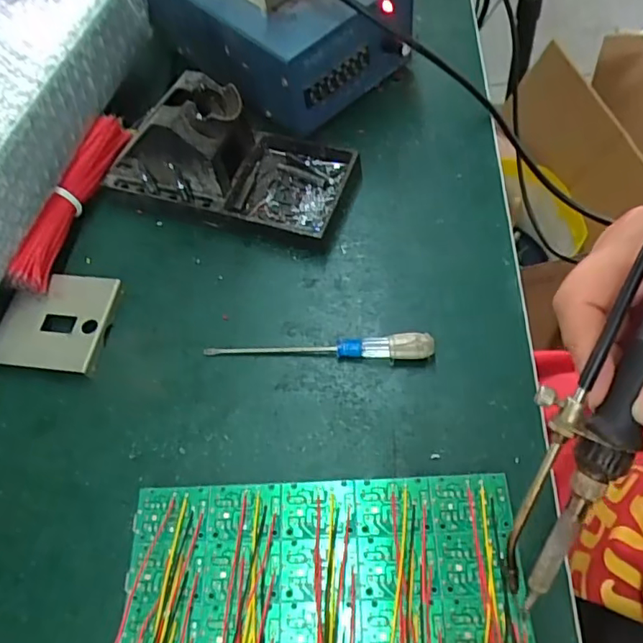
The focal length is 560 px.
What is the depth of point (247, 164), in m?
0.319
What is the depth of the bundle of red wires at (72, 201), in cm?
36.2
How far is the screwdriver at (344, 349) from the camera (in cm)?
31.0
